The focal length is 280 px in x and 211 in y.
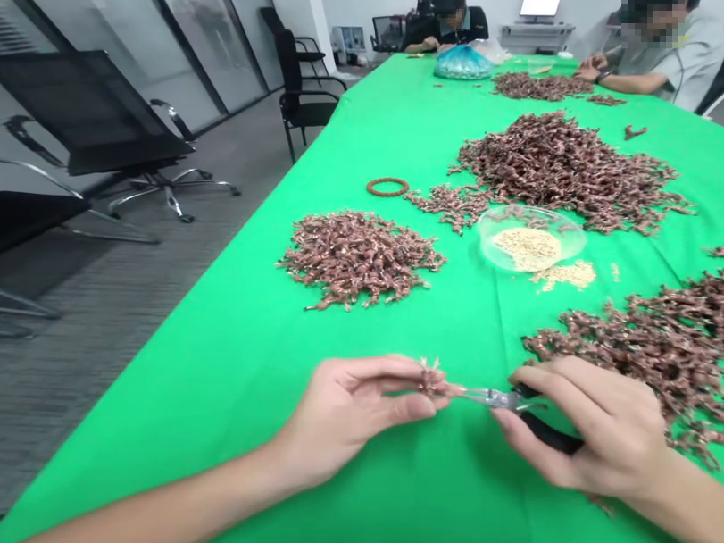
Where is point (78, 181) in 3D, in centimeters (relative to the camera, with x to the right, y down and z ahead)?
(-124.6, -55.2, 150.3)

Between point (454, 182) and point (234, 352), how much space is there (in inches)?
20.26

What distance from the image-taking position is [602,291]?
1.058 feet

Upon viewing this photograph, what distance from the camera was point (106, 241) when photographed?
1782mm

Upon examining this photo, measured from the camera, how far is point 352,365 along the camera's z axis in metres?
0.23

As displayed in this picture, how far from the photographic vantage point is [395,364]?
21.5cm

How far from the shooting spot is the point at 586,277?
0.34 meters

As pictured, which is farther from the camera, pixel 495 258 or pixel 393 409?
pixel 495 258

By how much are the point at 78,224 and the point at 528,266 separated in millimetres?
2285

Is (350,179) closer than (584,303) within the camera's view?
No

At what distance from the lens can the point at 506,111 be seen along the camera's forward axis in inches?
32.79

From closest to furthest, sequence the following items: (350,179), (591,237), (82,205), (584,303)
(584,303) → (591,237) → (350,179) → (82,205)

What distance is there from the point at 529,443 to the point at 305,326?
0.813 ft

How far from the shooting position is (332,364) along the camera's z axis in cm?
23.1

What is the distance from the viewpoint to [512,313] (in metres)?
0.32

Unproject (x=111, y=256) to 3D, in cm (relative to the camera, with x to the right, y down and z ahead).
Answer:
(-126.2, -12.1, 173.6)

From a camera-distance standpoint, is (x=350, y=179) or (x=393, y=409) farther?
(x=350, y=179)

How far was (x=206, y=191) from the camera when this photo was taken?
192.6 centimetres

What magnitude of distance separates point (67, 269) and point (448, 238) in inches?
81.10

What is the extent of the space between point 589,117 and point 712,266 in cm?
83.5

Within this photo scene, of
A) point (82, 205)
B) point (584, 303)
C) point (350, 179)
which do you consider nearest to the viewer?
point (584, 303)

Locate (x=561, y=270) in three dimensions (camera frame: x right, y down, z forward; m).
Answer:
(0.278, 0.000, 0.351)

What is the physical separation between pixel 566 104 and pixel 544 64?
0.66 m
